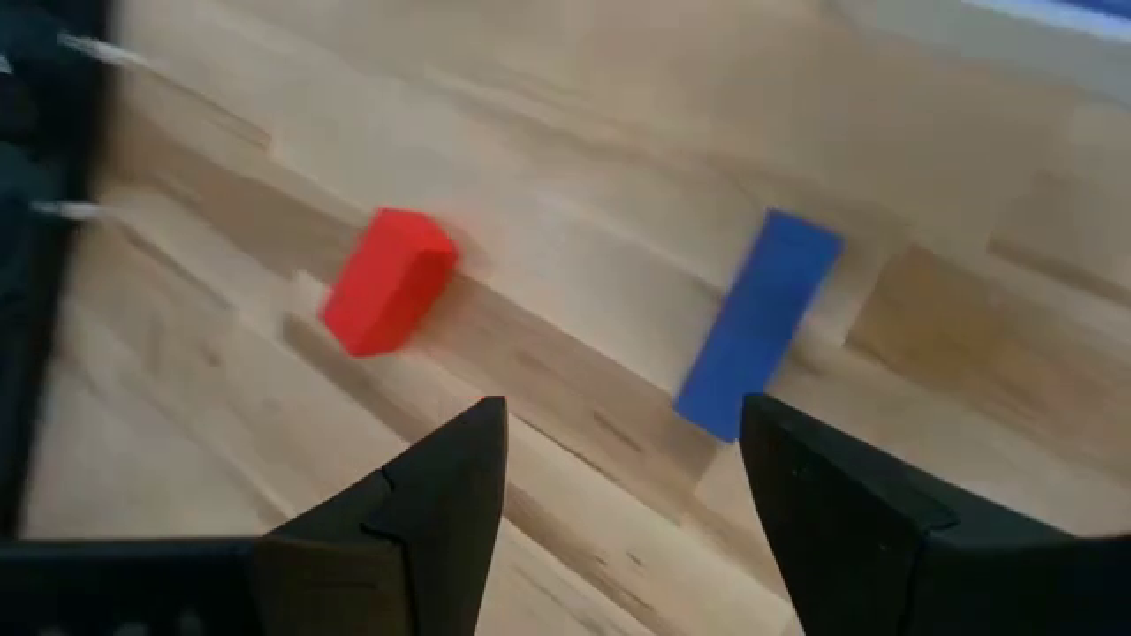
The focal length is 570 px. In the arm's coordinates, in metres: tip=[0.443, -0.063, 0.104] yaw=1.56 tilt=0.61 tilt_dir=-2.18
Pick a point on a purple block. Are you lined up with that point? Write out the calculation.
Purple block: at (760, 325)
Where the gripper would land, going straight down: (745, 368)
Offset right in the image ≈ 0.005 m
Offset up in the image ≈ 0.014 m
Image right, in the arm's axes = (cos(yaw), sin(yaw)) = (cos(1.56), sin(1.56)) = (0.011, 1.000)
Image up, in the arm's axes = (-sin(yaw), cos(yaw)) = (-1.000, 0.011)
Move = offset right × image right + offset up × image up = 0.005 × (0.011, 1.000) + 0.014 × (-1.000, 0.011) = (-0.014, 0.005) m
New position = tip + move = (0.443, -0.063) + (-0.014, 0.005) = (0.429, -0.058) m
Distance to move = √((-0.014)² + 0.005²) = 0.015 m
Lined up (within 0.02 m)? 0.015 < 0.02, so yes
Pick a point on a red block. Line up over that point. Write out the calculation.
Red block: at (391, 280)
Where the gripper would land, going straight down: (745, 368)
Offset right in the image ≈ -0.137 m
Offset up in the image ≈ 0.031 m
Image right, in the arm's axes = (cos(yaw), sin(yaw)) = (cos(1.56), sin(1.56)) = (0.011, 1.000)
Image up, in the arm's axes = (-sin(yaw), cos(yaw)) = (-1.000, 0.011)
Move = offset right × image right + offset up × image up = -0.137 × (0.011, 1.000) + 0.031 × (-1.000, 0.011) = (-0.033, -0.137) m
New position = tip + move = (0.443, -0.063) + (-0.033, -0.137) = (0.410, -0.200) m
Distance to move = √((-0.033)² + (-0.137)²) = 0.141 m
Lined up before moving (within 0.02 m)? 0.141 ≥ 0.02, so no
